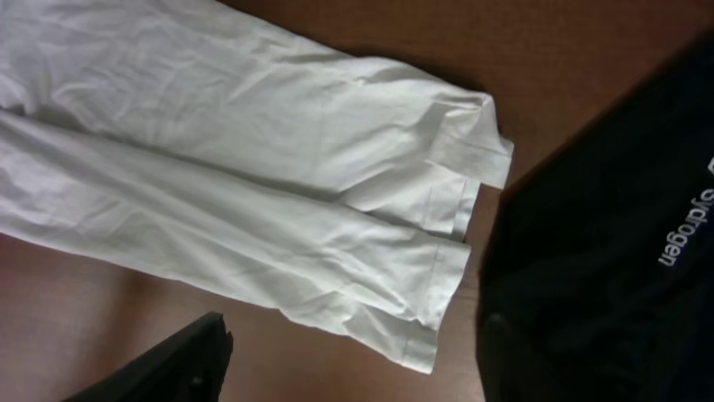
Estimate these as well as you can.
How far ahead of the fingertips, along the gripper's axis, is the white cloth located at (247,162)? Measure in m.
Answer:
About 0.239 m.
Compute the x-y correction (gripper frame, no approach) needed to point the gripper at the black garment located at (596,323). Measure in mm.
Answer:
Go 187 mm right and 131 mm down.
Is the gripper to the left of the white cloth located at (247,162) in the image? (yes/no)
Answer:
no
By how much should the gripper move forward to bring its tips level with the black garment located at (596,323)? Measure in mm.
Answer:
About 143 mm along the axis.
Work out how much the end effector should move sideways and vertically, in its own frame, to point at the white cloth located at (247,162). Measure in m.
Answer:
It's 0.098 m left and 0.034 m down in the gripper's frame.
